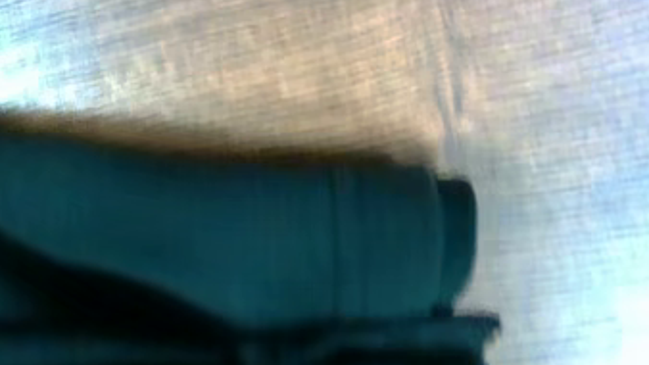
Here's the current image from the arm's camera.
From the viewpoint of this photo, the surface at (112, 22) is 0.13 m away.
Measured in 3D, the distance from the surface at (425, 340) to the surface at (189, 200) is 0.06 m.
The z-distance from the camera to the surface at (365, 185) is 0.14 m.
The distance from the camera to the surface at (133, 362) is 0.14 m.
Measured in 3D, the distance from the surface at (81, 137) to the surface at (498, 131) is 0.09 m.
